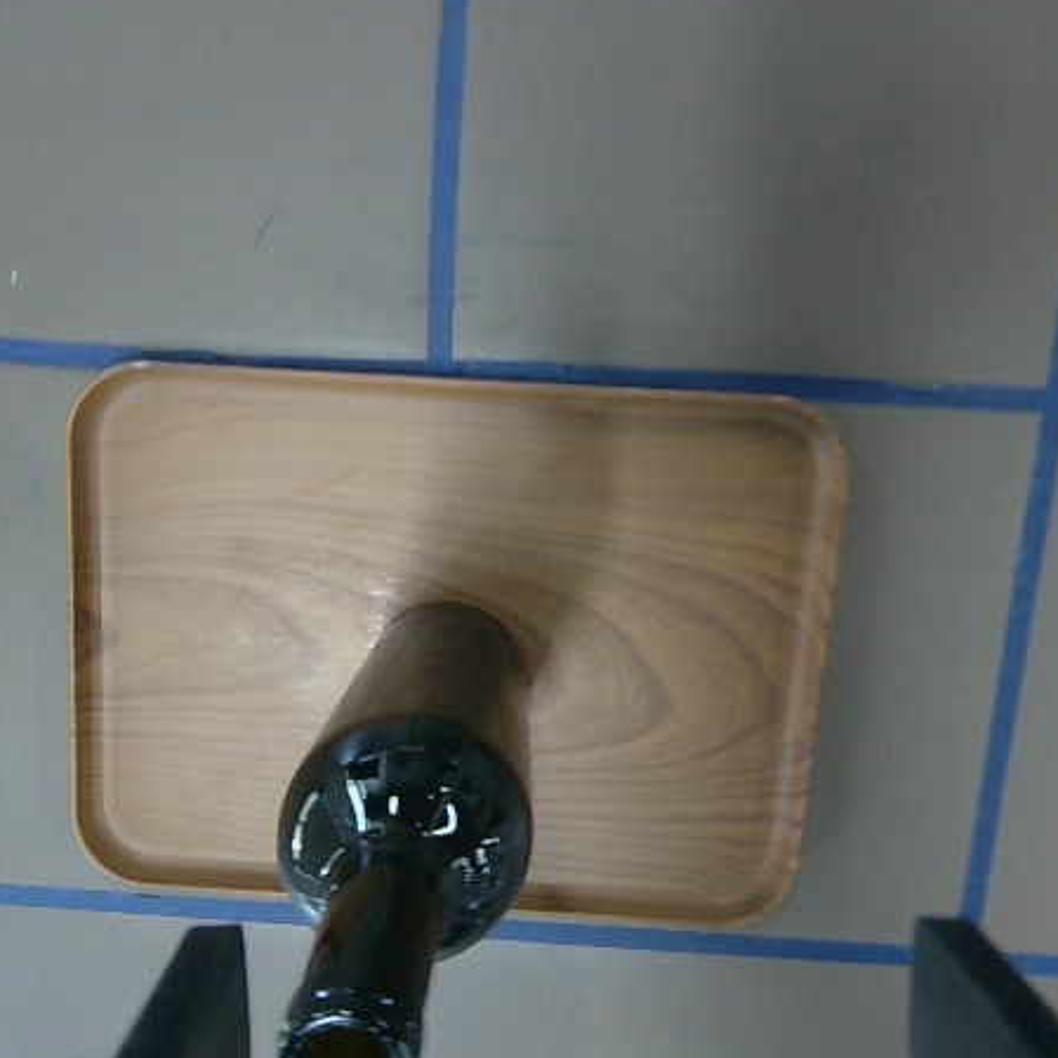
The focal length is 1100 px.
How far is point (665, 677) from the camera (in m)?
0.455
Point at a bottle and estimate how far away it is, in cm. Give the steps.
Position in the image: (404, 830)
Endpoints: (279, 860), (526, 860)
Apparent size = 526 - 279 = 247 px
Real size ≈ 6.7 cm
Distance from the camera = focal length × real size / apparent size = 1100 × 6.7 / 247 = 29.8 cm
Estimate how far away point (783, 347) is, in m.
0.429
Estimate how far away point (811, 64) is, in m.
0.406
